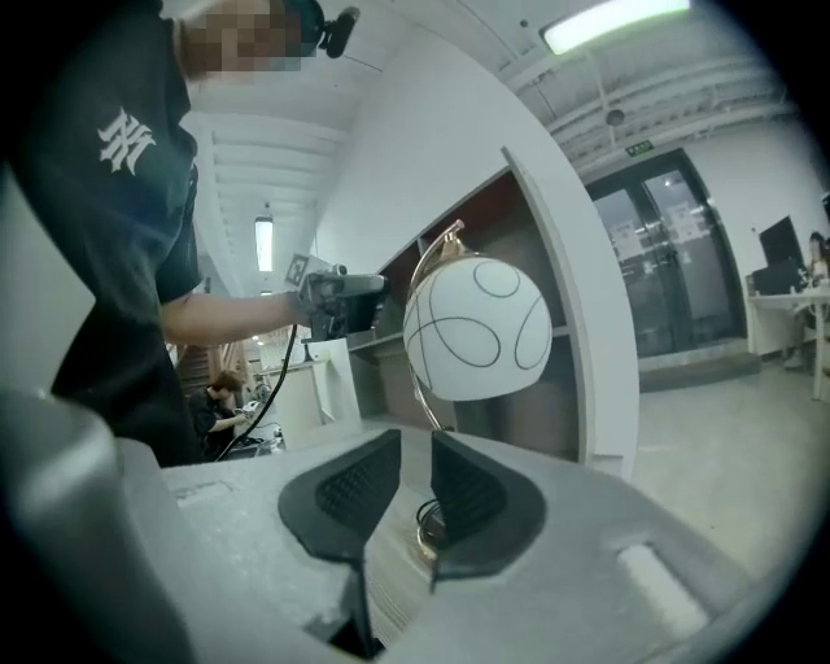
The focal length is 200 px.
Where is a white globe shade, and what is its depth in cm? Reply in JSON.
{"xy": [476, 322], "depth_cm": 12.2}
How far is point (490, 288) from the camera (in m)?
0.124
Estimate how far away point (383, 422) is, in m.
0.791
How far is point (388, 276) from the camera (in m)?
0.625
